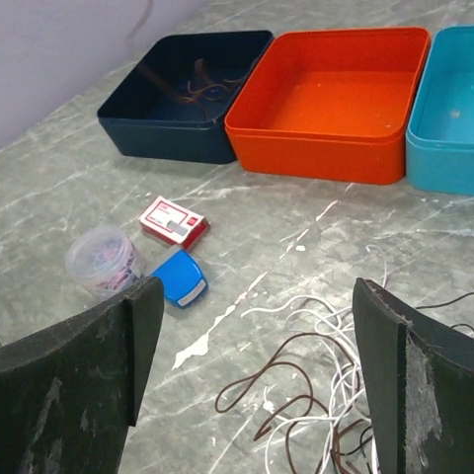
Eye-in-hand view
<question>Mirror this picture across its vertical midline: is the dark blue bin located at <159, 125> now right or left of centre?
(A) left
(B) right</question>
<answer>(B) right</answer>
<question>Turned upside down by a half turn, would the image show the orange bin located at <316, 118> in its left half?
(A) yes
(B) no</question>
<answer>(A) yes</answer>
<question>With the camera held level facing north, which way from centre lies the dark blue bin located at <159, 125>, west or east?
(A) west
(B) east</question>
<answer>(A) west</answer>
